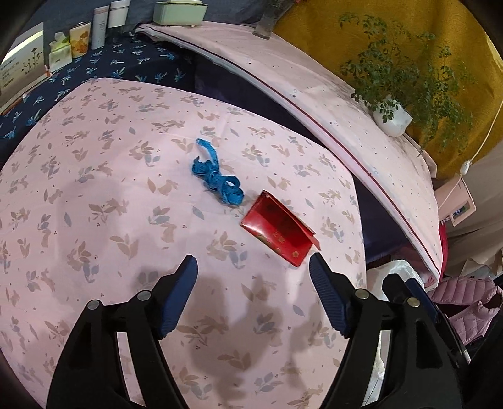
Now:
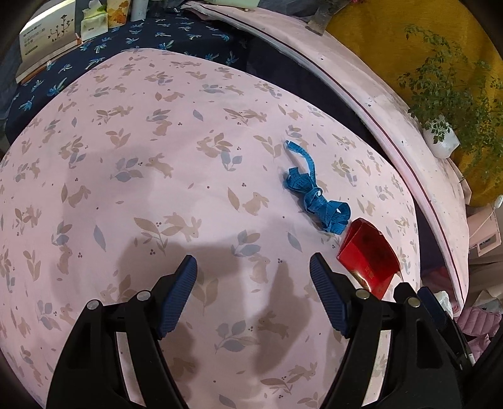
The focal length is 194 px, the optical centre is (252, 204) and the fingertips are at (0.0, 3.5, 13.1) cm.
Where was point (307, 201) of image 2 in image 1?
[207, 181]
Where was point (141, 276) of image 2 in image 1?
[91, 240]
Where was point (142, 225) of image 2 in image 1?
[93, 208]
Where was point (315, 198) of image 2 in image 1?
[211, 177]
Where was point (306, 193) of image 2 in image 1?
[206, 175]
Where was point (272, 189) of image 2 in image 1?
[182, 176]
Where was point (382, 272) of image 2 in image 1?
[296, 238]
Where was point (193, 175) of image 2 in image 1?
[125, 173]
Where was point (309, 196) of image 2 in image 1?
[208, 176]
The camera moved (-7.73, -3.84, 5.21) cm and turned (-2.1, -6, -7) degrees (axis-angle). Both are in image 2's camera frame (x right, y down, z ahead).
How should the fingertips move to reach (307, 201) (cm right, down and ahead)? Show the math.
Match in image 1: (207, 181)
Lens distortion: small
Without the rotation = (207, 181) rotated by (2.1, 6, 7) degrees = (231, 170)
Shift in x = 231 − 307 = -76 px
Pixels from centre = 231 − 252 = -21 px
Depth = (focal length × move right − pixels from centre × move ahead) ÷ shift = (194 × (-7.73) − (-21) × 5.21) ÷ (-76) = (-1499.62 − (-109.41)) ÷ (-76) = -1390.21 ÷ (-76) = 18.3 cm
Right of the camera = (x − centre x) × depth ÷ focal length = (307 − 252) × 18.3 ÷ 194 = 5.2 cm
Down from the camera = (y − centre y) × depth ÷ focal length = (201 − 204) × 18.3 ÷ 194 = -0.3 cm
Offset = (right, down, depth) − fingertips = (5.2, -0.3, 18.3) − (0.0, 3.5, 13.1) = (5.2, -3.8, 5.2) cm
Between the fingers? no
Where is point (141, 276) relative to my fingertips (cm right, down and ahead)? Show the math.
Match in image 1: (91, 240)
Lens distortion: too large to triangulate
Depth ≈ 11.5 cm
Right of the camera ≈ -7.9 cm
Down from the camera ≈ 5.1 cm
Offset = (right, down, depth) − fingertips = (-7.9, 5.1, 11.5) − (0.0, 3.5, 13.1) = (-7.9, 1.6, -1.6) cm
Between the fingers? no
